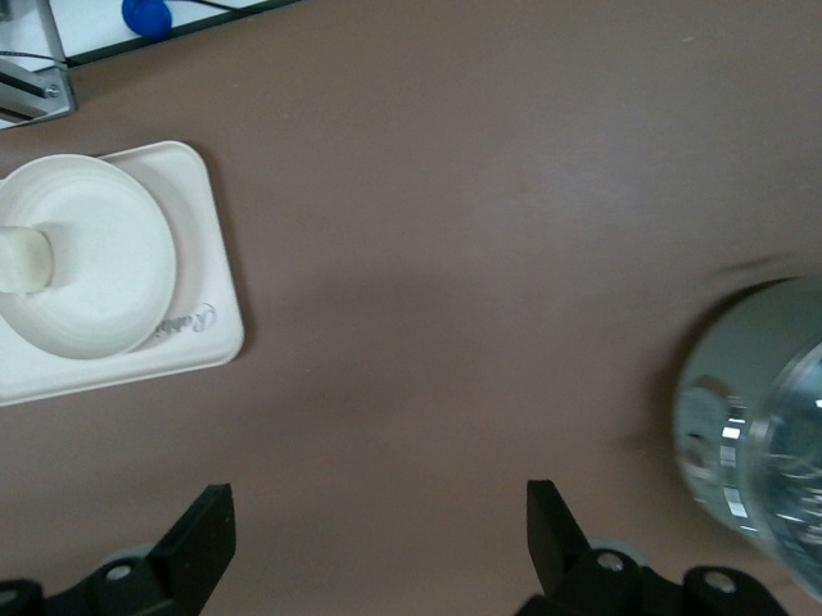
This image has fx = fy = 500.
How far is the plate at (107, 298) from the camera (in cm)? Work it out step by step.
Real span ≈ 19.8 cm
Edge pixels: (88, 157), (88, 358)
Span in pixels = 358 − 157 = 201 px
Distance from the camera = focal length × real span ÷ span in pixels = 500 × 19.8 ÷ 201 = 49.3 cm
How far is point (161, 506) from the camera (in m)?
0.519
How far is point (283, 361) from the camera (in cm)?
49.1
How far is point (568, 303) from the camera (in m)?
0.463
